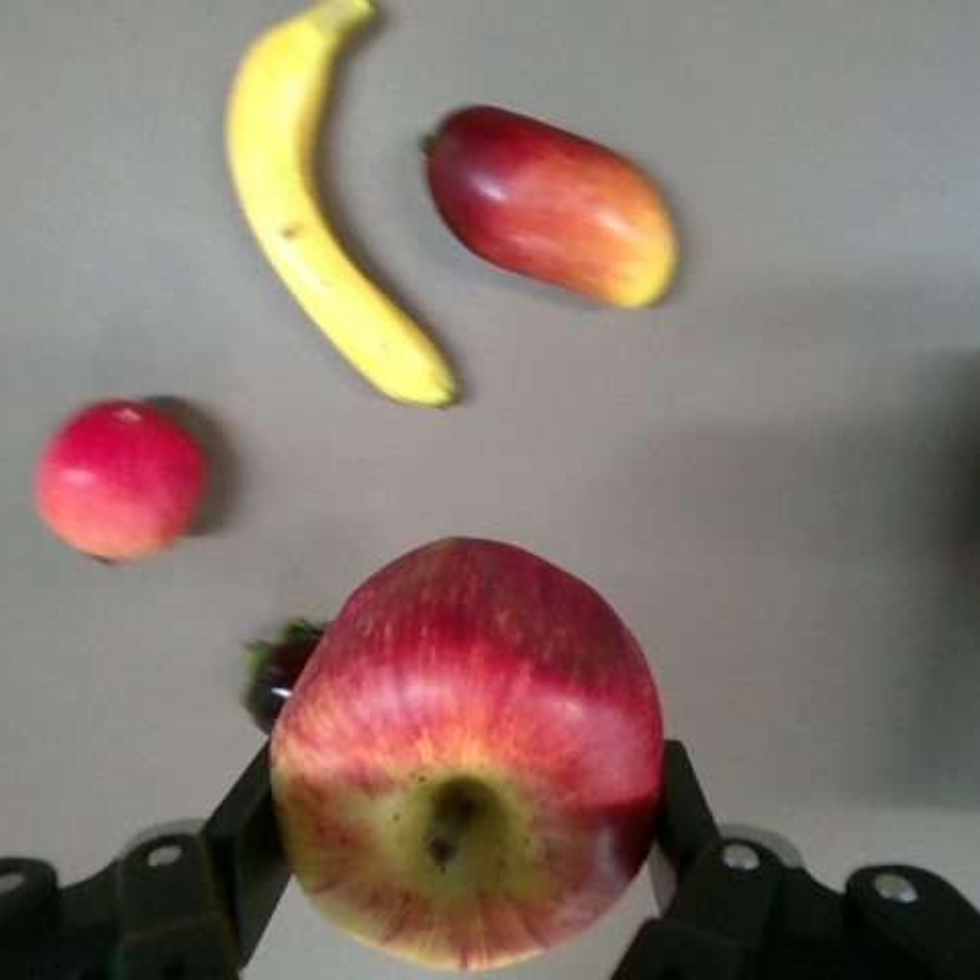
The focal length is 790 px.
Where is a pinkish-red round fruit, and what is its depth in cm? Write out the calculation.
Position in the image: (119, 474)
Edges: (84, 552), (155, 409)
Span in the image = √((155 - 84)² + (552 - 409)²) = 160 px
Actual span ≈ 7.8 cm
Depth = focal length × actual span / span in the image = 790 × 7.8 / 160 = 38.5 cm
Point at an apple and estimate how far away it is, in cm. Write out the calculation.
Position in the image: (468, 729)
Edges: (302, 670), (645, 851)
Span in the image = √((645 - 302)² + (851 - 670)²) = 388 px
Actual span ≈ 6.5 cm
Depth = focal length × actual span / span in the image = 790 × 6.5 / 388 = 13.2 cm
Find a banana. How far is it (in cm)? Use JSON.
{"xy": [282, 76], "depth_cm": 35.4}
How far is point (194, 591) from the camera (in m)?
0.456
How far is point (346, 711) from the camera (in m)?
0.122
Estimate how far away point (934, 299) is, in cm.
37.8
